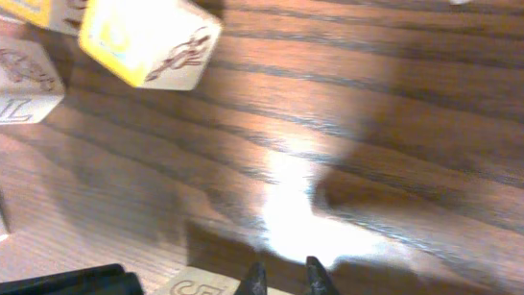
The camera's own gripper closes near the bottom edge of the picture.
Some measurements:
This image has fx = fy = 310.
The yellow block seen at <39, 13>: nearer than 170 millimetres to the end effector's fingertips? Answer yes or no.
yes
